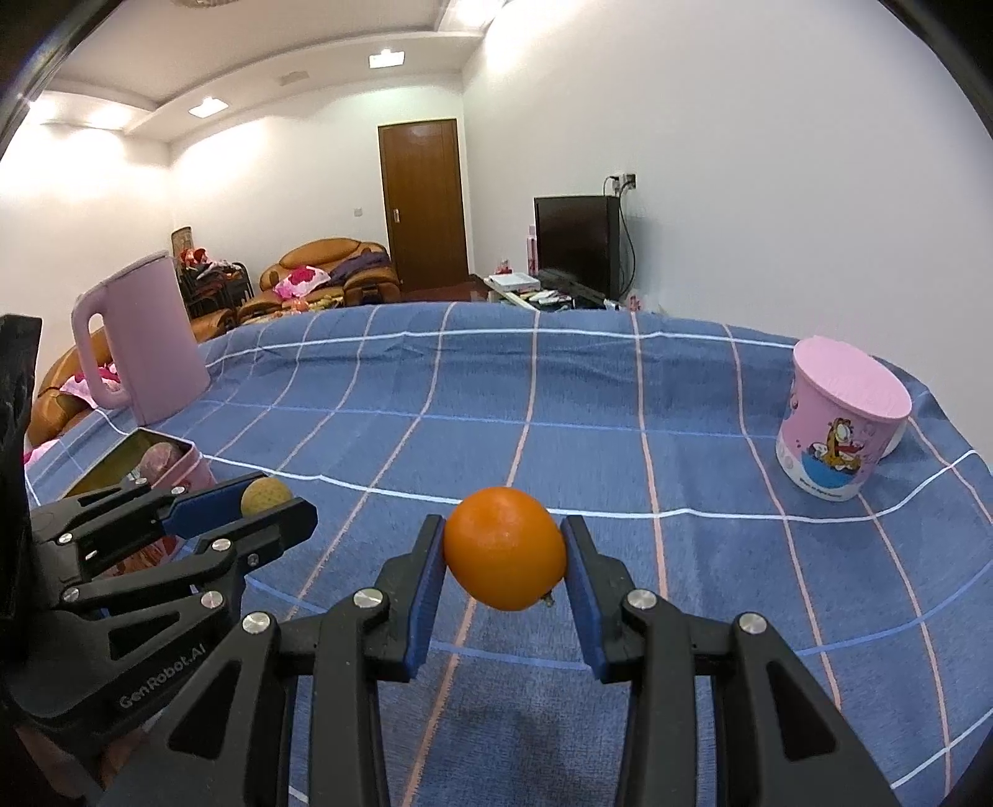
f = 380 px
Width of the round orange citrus fruit @ (504, 547) please. I need it in inches. Answer in JSON.
Answer: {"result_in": 1.3}
How far would I have to move to get from the round orange citrus fruit @ (504, 547) to the blue checked cloth @ (643, 424) in a straight line (inches)? Answer in JSON.
Answer: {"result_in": 8.5}
So how far away from us is the round orange citrus fruit @ (504, 547) in this picture (inches)? Answer in JSON.
Answer: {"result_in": 3.9}
Depth estimate for the blue checked cloth @ (643, 424), please. I need it in inches. Answer in JSON.
Answer: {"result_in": 11.1}
